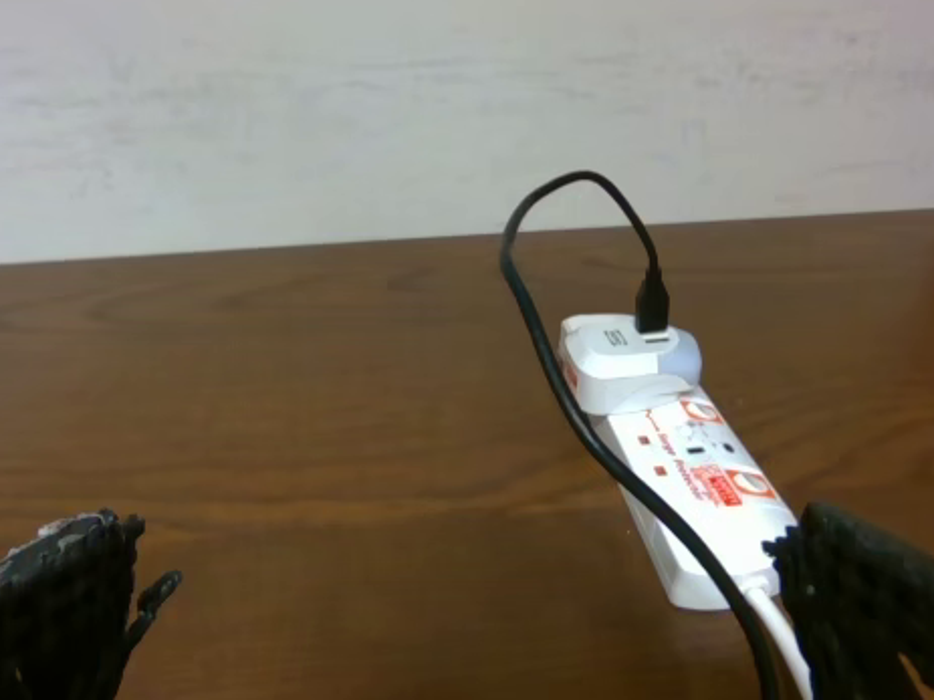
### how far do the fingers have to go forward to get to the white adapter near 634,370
about 22.8 centimeters

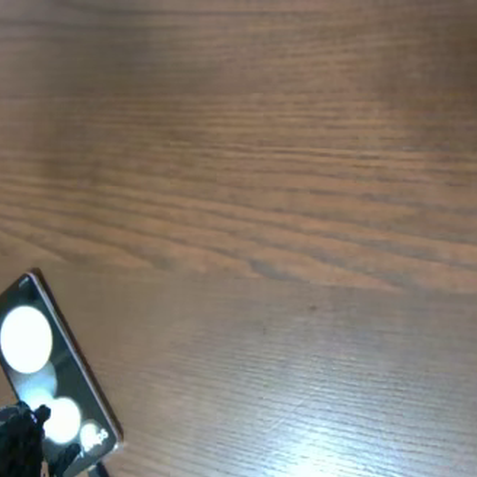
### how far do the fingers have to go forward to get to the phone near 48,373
about 23.6 centimeters

